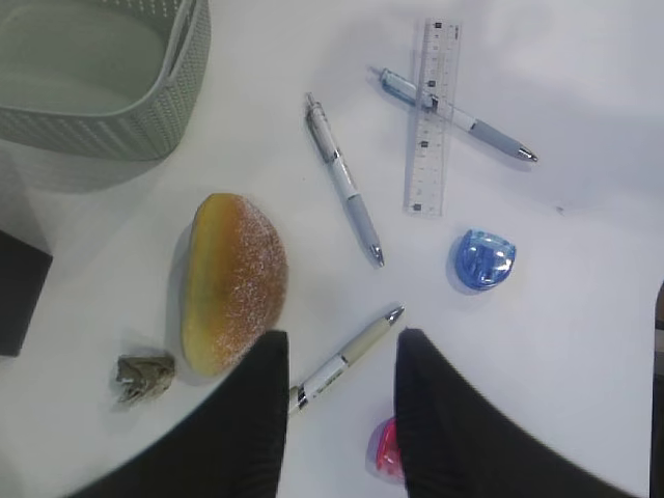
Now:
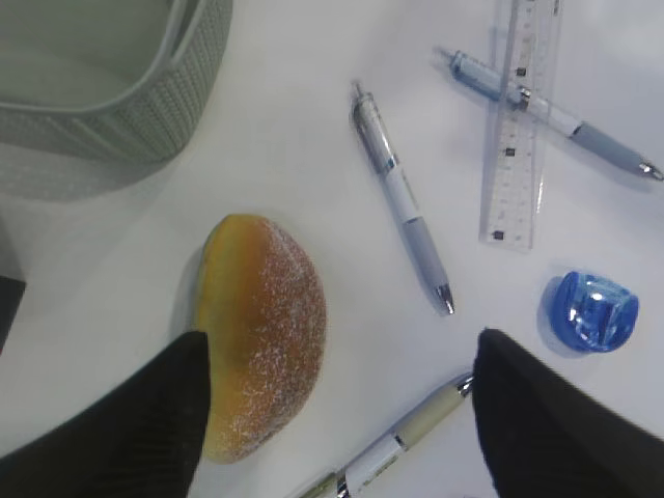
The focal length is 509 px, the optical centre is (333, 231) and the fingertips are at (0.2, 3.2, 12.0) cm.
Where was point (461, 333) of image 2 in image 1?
[389, 280]
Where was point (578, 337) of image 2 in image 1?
[473, 277]
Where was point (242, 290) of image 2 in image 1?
[223, 243]
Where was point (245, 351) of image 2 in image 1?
[227, 285]
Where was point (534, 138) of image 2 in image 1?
[443, 133]
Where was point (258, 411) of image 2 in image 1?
[237, 328]
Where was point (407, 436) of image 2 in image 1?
[349, 355]
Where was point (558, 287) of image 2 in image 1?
[460, 243]
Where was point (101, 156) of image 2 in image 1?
[114, 154]
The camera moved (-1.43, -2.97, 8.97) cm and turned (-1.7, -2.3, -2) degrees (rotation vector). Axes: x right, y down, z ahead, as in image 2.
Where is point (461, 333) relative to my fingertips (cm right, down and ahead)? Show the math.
Match in image 1: (389, 280)
Lens distortion: small
With the camera's turn undone = (389, 280) rotated by (1.7, 2.3, 2) degrees = (408, 267)
Parallax in y = 267 - 333 = -66 px
Pixels from centre = 267 - 231 = 36 px
Depth = (focal length * move down - pixels from centre * move ahead) / parallax = (509 * (-2.97) - 36 * 8.97) / (-66) = (-1511.73 - 322.92) / (-66) = -1834.65 / (-66) = 27.8 cm
Right of the camera = (x - centre x) * depth / focal length = (461 - 333) * 27.8 / 509 = 7.0 cm
Down from the camera = (y - centre y) * depth / focal length = (333 - 231) * 27.8 / 509 = 5.6 cm
From the fingertips = (right, down, depth) - fingertips = (7.0, 5.6, 27.8) - (0.2, 3.2, 12.0) = (6.8, 2.4, 15.8) cm
Between the fingers? no
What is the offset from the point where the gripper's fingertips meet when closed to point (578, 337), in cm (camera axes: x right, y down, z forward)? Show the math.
Match in image 1: (473, 277)
Lens distortion: small
With the camera's turn undone = (473, 277) rotated by (1.7, 2.3, 2) degrees = (493, 268)
Parallax in x = 493 - 578 = -85 px
Pixels from centre = 493 - 333 = 160 px
Depth = (focal length * move right - pixels from centre * move ahead) / parallax = (509 * (-1.43) - 160 * 8.97) / (-85) = (-727.87 - 1435.2) / (-85) = -2163.07 / (-85) = 25.4 cm
Right of the camera = (x - centre x) * depth / focal length = (578 - 333) * 25.4 / 509 = 12.2 cm
Down from the camera = (y - centre y) * depth / focal length = (337 - 231) * 25.4 / 509 = 5.3 cm
From the fingertips = (right, down, depth) - fingertips = (12.2, 5.3, 25.4) - (0.2, 3.2, 12.0) = (12.0, 2.1, 13.4) cm
Between the fingers? no
